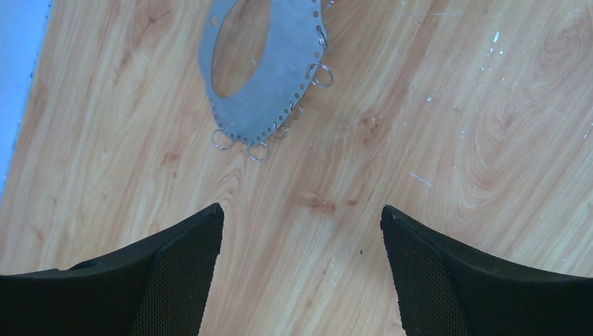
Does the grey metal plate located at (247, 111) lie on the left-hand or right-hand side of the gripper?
left
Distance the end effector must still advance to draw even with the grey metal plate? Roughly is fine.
approx. 0.15 m
